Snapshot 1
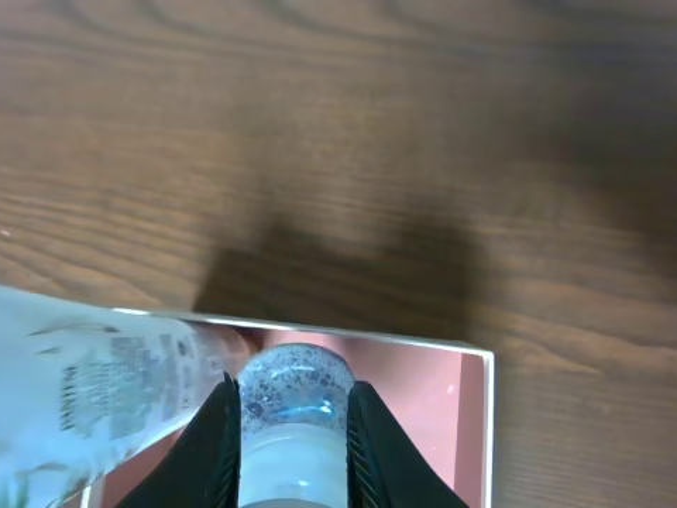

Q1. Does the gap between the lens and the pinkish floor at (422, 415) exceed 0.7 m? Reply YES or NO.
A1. NO

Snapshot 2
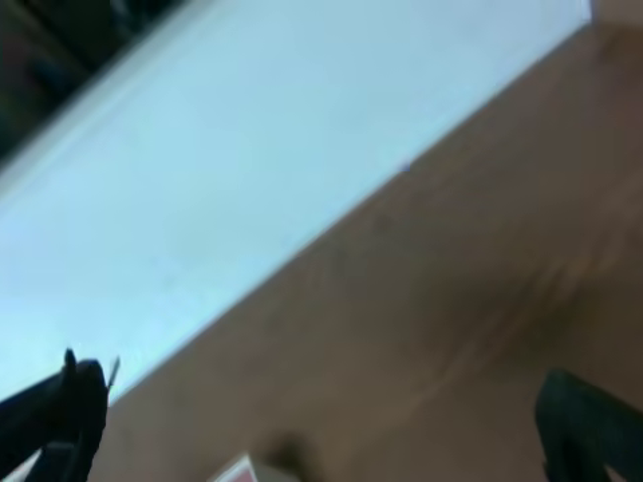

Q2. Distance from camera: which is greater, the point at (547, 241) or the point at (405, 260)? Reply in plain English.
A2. Given the point at (547, 241) and the point at (405, 260), the farther one from the lens is the point at (405, 260).

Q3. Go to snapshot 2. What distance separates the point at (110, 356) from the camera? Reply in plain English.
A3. The point at (110, 356) is at a depth of 0.736 m.

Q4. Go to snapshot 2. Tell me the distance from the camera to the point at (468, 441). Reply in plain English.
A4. By my estimate, the point at (468, 441) is 0.408 m from the camera.

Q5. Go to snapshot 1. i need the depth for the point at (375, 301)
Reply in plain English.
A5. Measured from the camera, the point at (375, 301) is 0.308 m away.

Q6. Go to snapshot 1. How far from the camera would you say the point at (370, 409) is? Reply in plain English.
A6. From the lens, the point at (370, 409) is about 0.080 m away.

